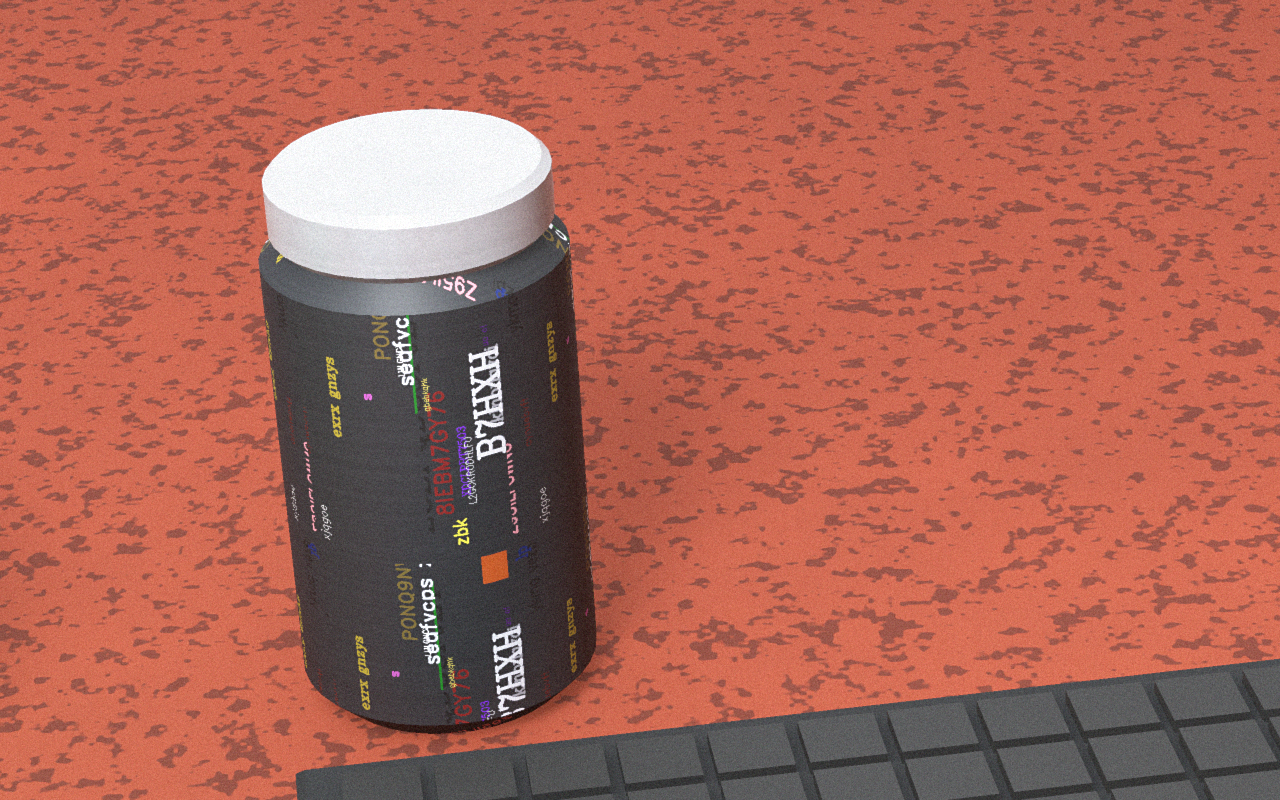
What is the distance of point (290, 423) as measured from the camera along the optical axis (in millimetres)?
717

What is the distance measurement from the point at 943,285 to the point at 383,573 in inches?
10.35

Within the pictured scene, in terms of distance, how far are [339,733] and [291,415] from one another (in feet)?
0.248

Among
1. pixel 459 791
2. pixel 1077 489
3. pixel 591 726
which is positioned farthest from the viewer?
pixel 1077 489

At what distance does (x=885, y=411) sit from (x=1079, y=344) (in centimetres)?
6.3

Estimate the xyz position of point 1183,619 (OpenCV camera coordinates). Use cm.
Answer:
(12.3, 5.0, 76.8)

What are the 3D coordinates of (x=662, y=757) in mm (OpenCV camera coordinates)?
(5, 73, 698)

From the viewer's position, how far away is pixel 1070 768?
2.251 feet

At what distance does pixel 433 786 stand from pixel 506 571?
0.167 feet

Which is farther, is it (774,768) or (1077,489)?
(1077,489)

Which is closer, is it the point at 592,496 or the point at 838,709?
the point at 838,709

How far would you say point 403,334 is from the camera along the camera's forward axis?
0.691 meters

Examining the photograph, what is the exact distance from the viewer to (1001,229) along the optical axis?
0.963m

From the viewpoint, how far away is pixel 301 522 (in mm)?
728

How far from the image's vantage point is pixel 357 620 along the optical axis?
72.7 cm

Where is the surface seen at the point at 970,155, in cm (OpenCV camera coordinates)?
(9.8, -7.3, 101.1)

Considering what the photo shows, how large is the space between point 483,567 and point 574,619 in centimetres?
3.3

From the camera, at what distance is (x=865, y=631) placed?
30.34 inches

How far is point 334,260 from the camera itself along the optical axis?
69.0 centimetres

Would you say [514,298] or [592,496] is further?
[592,496]

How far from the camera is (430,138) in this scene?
2.361 ft

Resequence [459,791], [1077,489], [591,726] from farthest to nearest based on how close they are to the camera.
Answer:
[1077,489]
[591,726]
[459,791]

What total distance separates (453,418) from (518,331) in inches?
0.88
